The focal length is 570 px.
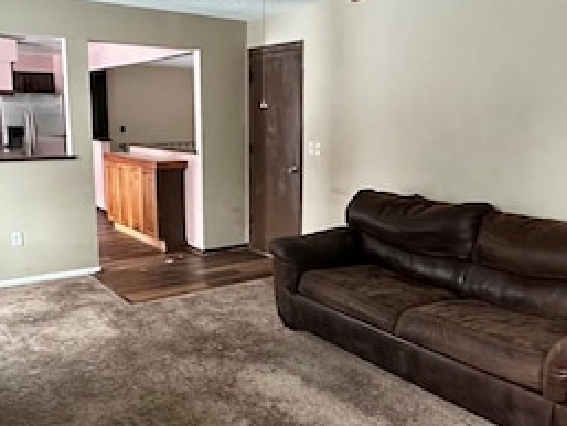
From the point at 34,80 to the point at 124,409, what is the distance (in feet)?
19.8

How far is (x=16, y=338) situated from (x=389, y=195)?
2727 mm

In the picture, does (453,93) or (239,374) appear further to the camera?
(453,93)

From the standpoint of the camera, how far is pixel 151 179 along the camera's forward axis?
6012 millimetres

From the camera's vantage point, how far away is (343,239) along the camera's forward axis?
4.04 meters

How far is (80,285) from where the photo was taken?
488 cm

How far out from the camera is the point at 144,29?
5.18 metres

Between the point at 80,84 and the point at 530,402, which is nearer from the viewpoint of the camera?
the point at 530,402

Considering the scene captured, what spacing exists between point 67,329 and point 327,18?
3.26 m

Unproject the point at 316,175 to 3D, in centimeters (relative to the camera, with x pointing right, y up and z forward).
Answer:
(33, 35, 524)

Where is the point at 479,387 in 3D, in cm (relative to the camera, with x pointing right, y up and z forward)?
(94, -83, 263)

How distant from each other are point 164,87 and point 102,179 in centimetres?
162

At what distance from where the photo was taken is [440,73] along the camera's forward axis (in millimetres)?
4022

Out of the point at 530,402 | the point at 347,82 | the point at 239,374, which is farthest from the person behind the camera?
the point at 347,82

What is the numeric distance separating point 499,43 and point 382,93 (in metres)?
1.08

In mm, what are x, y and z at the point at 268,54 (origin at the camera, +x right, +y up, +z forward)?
(-132, 1574, 5618)

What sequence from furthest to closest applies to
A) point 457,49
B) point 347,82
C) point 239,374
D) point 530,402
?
point 347,82, point 457,49, point 239,374, point 530,402

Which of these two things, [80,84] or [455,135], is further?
[80,84]

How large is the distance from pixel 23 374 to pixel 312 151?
3038 millimetres

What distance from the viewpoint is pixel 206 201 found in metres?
5.86

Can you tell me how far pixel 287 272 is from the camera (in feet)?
12.3

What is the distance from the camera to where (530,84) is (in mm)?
3456

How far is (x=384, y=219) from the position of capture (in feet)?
13.0
